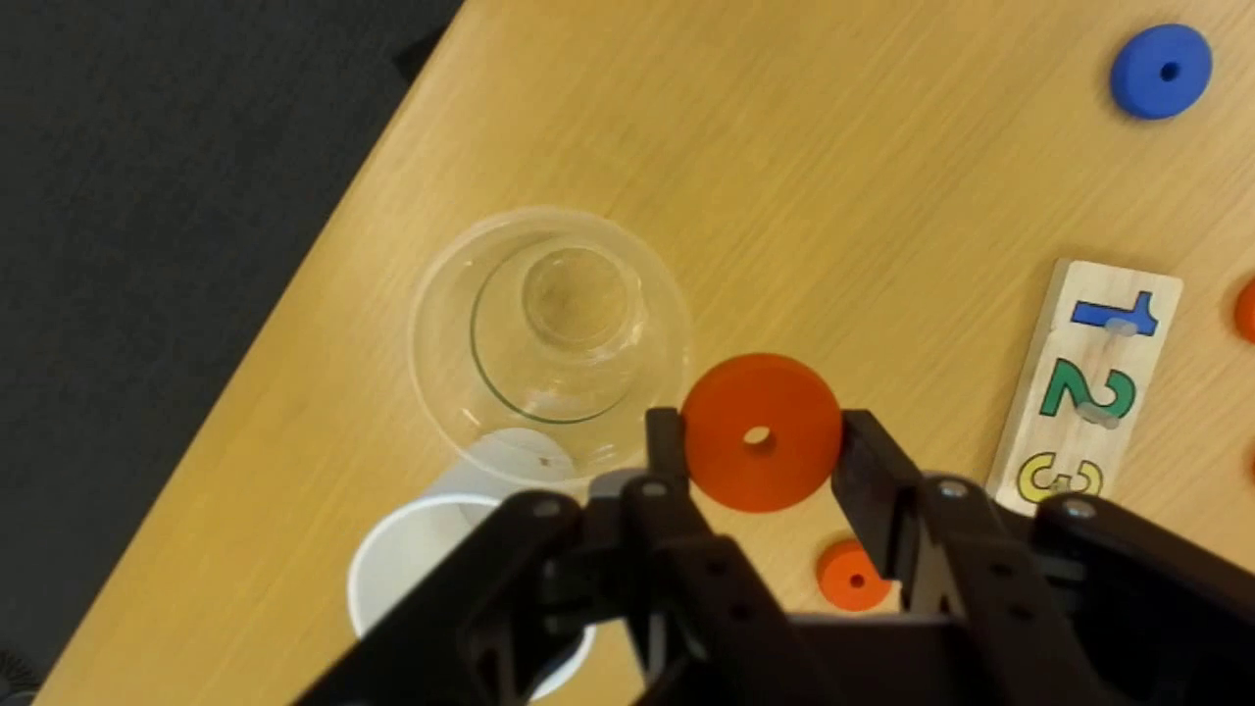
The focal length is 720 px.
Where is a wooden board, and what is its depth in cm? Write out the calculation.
Pixel: (1109, 307)
Opposite edges: (1023, 371), (1139, 409)
Size in pixels = √((1139 - 1023)² + (409 - 371)²) = 122 px
True size ≈ 5.7 cm
Depth = focal length · true size / size in pixels = 720 · 5.7 / 122 = 33.6 cm
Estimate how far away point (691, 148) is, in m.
0.32
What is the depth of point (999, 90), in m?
0.32
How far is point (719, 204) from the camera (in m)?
0.33
